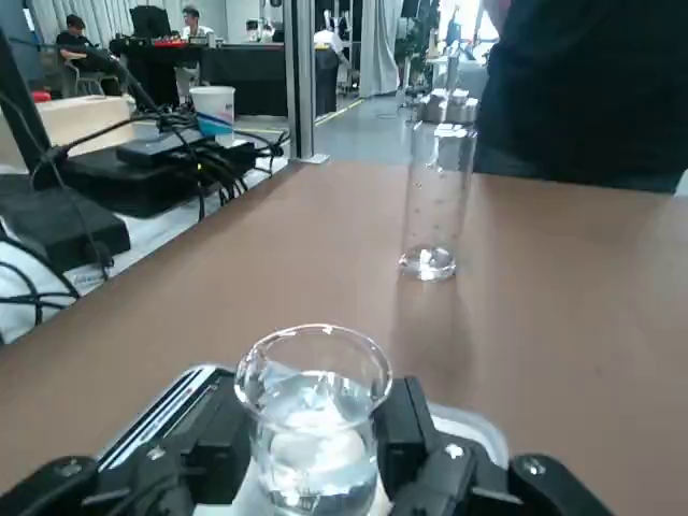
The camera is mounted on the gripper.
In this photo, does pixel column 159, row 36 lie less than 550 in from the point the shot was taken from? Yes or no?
yes
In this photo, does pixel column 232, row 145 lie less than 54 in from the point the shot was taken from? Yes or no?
yes
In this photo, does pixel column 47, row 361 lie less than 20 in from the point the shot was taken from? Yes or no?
yes
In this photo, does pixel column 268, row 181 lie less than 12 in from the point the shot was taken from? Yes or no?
no
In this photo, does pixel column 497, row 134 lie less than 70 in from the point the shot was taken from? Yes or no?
yes
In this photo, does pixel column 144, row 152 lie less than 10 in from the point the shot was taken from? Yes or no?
no
